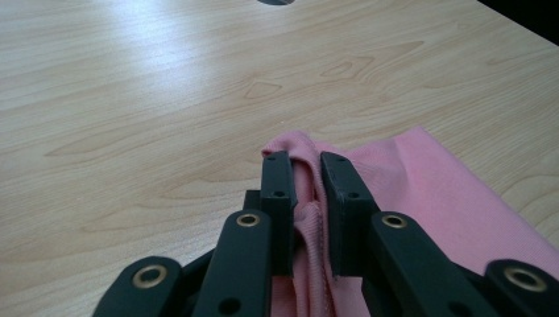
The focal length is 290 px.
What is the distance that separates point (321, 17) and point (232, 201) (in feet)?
0.73

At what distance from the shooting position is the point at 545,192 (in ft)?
0.63

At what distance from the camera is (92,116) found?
0.598 feet

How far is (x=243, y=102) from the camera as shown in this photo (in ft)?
0.68

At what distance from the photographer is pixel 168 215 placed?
15.0 cm

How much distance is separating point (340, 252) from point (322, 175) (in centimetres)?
3.2

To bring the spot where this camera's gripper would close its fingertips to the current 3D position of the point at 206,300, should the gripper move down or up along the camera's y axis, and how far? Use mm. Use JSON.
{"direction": "down", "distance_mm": 17}

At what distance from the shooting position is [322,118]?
8.12 inches

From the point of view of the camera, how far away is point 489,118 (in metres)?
0.23

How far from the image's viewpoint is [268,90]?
21.6cm

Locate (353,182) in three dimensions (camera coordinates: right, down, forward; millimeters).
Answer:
(22, 7, 86)

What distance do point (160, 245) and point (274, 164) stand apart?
8.3 centimetres

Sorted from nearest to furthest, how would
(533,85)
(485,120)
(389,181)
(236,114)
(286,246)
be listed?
1. (286,246)
2. (389,181)
3. (236,114)
4. (485,120)
5. (533,85)

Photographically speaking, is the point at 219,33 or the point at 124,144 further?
the point at 219,33

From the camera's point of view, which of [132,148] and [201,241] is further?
[132,148]

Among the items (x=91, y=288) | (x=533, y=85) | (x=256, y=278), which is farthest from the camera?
(x=533, y=85)

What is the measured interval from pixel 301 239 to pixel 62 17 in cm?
28.2

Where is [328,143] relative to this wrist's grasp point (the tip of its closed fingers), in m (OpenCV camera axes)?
(0.023, -0.018, 0.078)

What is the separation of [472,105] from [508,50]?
0.12 meters

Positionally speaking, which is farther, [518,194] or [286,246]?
[518,194]

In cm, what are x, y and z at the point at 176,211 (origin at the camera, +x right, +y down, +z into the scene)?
(-5.5, 2.8, 15.2)

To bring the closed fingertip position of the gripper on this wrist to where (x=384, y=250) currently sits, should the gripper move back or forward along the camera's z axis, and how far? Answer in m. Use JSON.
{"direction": "back", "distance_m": 0.051}

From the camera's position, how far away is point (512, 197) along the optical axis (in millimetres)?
186

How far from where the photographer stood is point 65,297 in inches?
4.87

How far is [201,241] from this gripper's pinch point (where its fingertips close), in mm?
68

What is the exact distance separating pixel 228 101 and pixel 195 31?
0.09 metres

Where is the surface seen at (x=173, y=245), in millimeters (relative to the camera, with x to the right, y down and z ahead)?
(-53, 43, 142)
